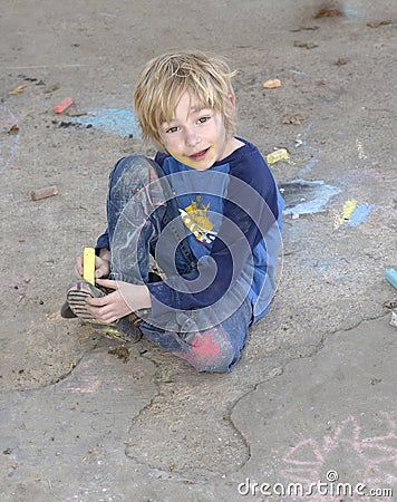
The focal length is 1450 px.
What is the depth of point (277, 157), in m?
7.245
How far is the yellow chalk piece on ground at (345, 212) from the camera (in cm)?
629.6
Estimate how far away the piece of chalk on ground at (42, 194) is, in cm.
694.8
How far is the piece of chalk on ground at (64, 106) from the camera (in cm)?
861.4
